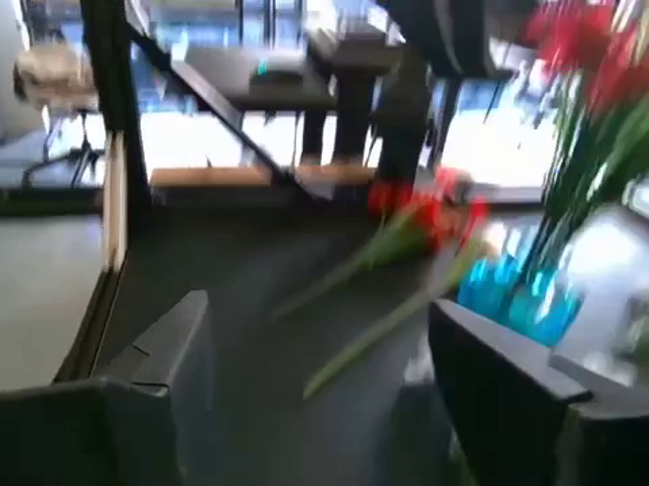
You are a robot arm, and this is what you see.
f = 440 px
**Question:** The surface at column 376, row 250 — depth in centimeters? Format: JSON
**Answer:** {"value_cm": 52.6}

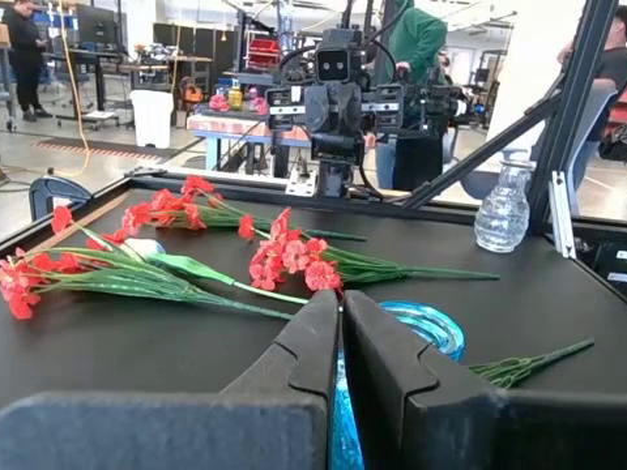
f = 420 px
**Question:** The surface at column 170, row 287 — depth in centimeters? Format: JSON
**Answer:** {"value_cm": 43.9}

